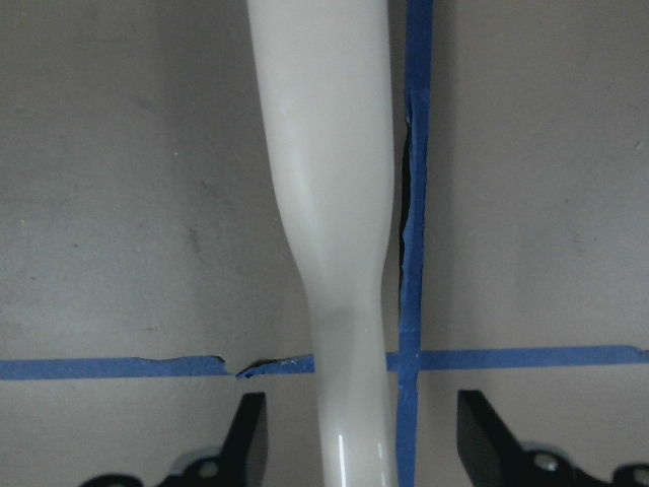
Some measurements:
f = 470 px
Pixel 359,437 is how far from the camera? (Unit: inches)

about 5.8 in

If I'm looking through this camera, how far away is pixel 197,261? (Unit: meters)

about 0.198 m

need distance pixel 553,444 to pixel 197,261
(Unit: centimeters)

about 19.0 cm

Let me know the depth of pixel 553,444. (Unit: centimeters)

about 22.7 cm

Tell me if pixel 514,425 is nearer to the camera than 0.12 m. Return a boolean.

false

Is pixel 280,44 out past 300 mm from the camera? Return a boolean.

false

